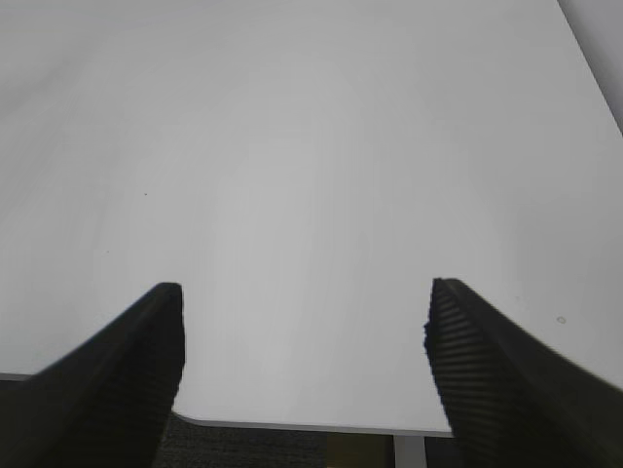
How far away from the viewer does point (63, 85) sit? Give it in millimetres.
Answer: Depth: 515 millimetres.
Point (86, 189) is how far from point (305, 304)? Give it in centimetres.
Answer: 23 centimetres or so.
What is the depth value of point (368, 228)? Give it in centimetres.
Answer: Roughly 41 centimetres from the viewpoint.
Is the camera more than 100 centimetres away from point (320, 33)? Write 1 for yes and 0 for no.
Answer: 0
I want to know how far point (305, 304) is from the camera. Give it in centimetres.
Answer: Depth: 37 centimetres.
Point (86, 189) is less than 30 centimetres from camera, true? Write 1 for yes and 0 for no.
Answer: 0
